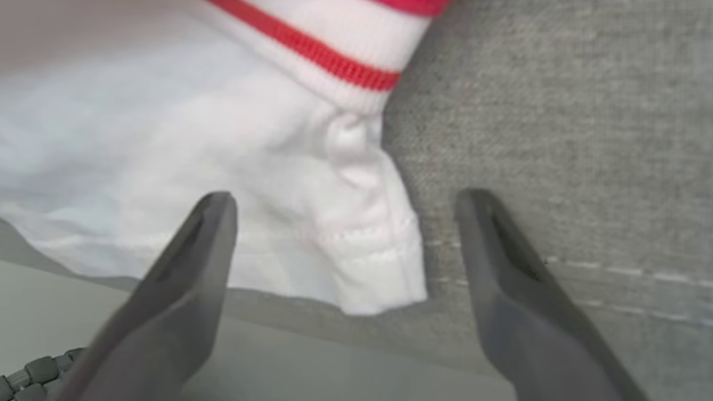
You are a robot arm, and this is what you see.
### Tell me the distance between point 599,232 and point 685,338. Report lengths in centimeters. Answer in JSON.
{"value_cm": 2.0}

### the depth at point 546,124 (centimeters)? Answer in JSON.
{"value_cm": 8.5}

### Tell me how far into the scene point 599,232 sits, measured from the camera. Report lengths in centimeters. Answer in JSON.
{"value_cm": 8.7}

### Checking: how far is point 498,91 from my camera right now (centimeters)? Answer in JSON.
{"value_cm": 8.7}

